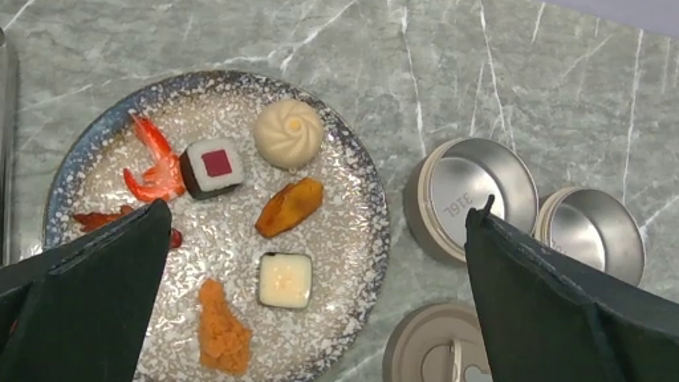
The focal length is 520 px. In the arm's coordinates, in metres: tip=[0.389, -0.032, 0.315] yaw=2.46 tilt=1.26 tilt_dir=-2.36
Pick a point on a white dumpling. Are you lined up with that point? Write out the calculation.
White dumpling: at (289, 126)
Spot straight below the gripper: (218, 298)
Error right in the picture ≈ 0.043 m
Error up in the picture ≈ 0.137 m
Picture right, in the arm's axes = (cos(yaw), sin(yaw)) = (cos(2.46), sin(2.46)) = (-0.777, 0.630)
Picture up, in the arm's axes = (-sin(yaw), cos(yaw)) = (-0.630, -0.777)
Move = error right × picture right + error up × picture up = 0.043 × (-0.777, 0.630) + 0.137 × (-0.630, -0.777) = (-0.120, -0.079) m
Target = tip + move = (0.389, -0.032) + (-0.120, -0.079) = (0.269, -0.111) m
Length of the move = √((-0.120)² + (-0.079)²) = 0.144 m
Lined up (within 0.02 m)? 0.144 ≥ 0.02, so no
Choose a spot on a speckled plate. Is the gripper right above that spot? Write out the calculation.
Speckled plate: at (200, 105)
Spot straight below the gripper: (218, 298)
Error right in the picture ≈ -0.029 m
Error up in the picture ≈ 0.161 m
Picture right, in the arm's axes = (cos(yaw), sin(yaw)) = (cos(2.46), sin(2.46)) = (-0.777, 0.630)
Picture up, in the arm's axes = (-sin(yaw), cos(yaw)) = (-0.630, -0.777)
Move = error right × picture right + error up × picture up = -0.029 × (-0.777, 0.630) + 0.161 × (-0.630, -0.777) = (-0.079, -0.143) m
Target = tip + move = (0.389, -0.032) + (-0.079, -0.143) = (0.310, -0.175) m
Length of the move = √((-0.079)² + (-0.143)²) = 0.163 m
Lined up (within 0.02 m)? 0.163 ≥ 0.02, so no
